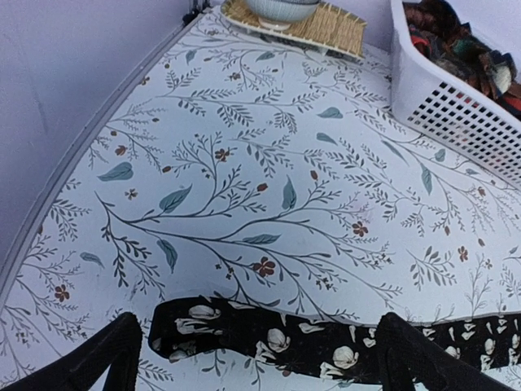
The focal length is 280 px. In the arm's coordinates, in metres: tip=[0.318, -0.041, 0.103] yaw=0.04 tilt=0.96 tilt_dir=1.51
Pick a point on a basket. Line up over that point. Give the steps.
Basket: pixel (433, 102)
Spot straight below the gripper: (242, 332)
Gap right in the picture: about 0.186 m
Gap up in the picture: about 0.193 m
Picture right, in the arm's axes = (cos(yaw), sin(yaw)) = (cos(0.04), sin(0.04)) = (0.999, 0.040)
Picture up, in the arm's axes = (-sin(yaw), cos(yaw)) = (-0.040, 0.999)
Move = gap right * picture right + gap up * picture up = 0.186 * (0.999, 0.040) + 0.193 * (-0.040, 0.999) = (0.178, 0.200) m
New position = tip + move = (0.318, -0.041) + (0.178, 0.200) = (0.496, 0.159) m
Length of the move = sqrt(0.178^2 + 0.200^2) = 0.268 m
Already lined up (within 0.02 m)? 0.268 >= 0.02, so no
